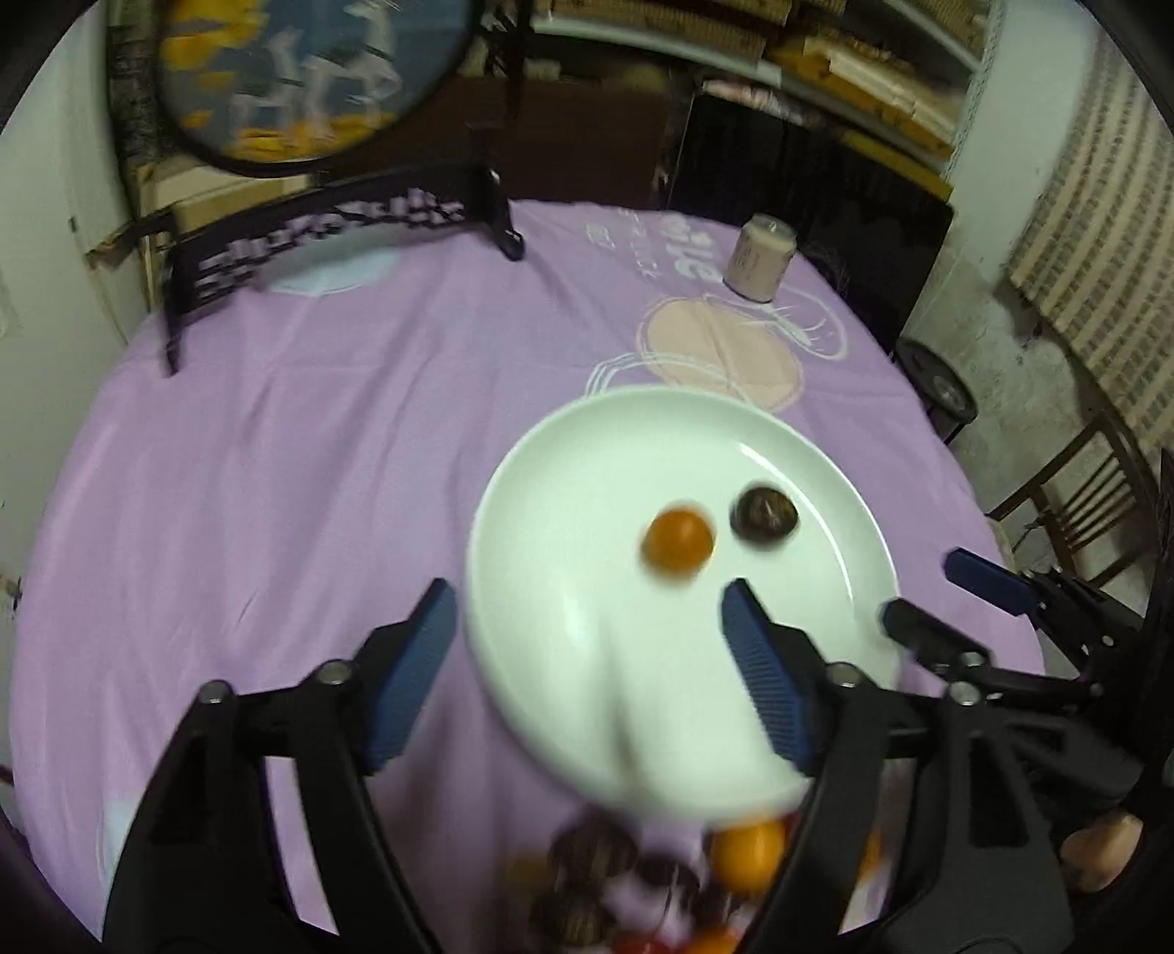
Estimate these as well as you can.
For someone standing in front of the camera and facing it, is the dark fruit seen at (764, 514) to their right or left?
A: right
B: left
B
Swinging the camera right or left: which one points it more at the dark fruit seen at (764, 514)?
A: right
B: left
A
